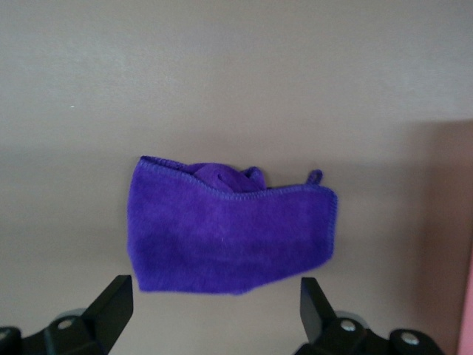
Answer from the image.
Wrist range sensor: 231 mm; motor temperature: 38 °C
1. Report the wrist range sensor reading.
The wrist range sensor reads 231 mm.
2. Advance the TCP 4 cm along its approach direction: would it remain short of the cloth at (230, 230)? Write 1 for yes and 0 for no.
1
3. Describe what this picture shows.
A folded purple cloth with a small loop lies on a plain light surface between two black gripper fingers, with a pink edge visible at the lower right.
